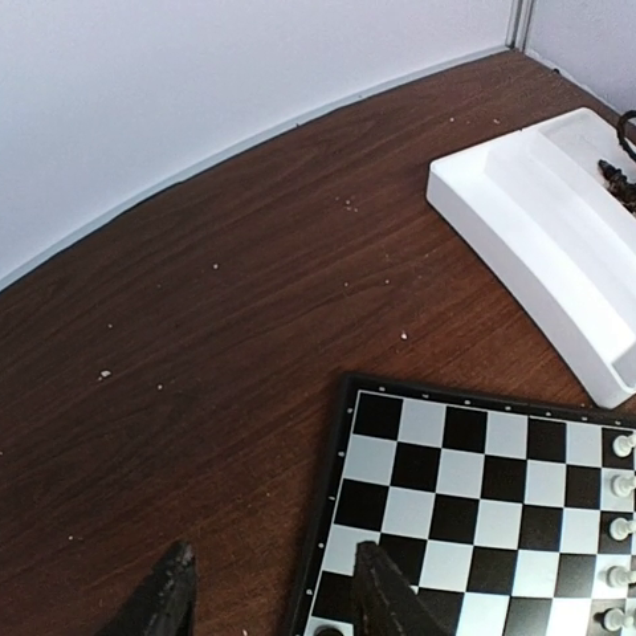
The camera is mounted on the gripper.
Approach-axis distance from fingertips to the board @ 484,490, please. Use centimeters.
13 centimeters
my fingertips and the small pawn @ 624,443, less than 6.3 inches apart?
No
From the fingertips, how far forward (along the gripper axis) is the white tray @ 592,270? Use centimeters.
27 centimeters
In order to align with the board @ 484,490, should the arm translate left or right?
Right
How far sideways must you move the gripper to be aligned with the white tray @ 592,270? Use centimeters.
30 centimeters right
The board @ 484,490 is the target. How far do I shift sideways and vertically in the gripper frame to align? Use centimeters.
14 centimeters right, then 12 centimeters down
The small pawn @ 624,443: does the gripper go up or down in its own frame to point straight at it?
Down
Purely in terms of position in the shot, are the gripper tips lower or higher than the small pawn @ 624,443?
Lower
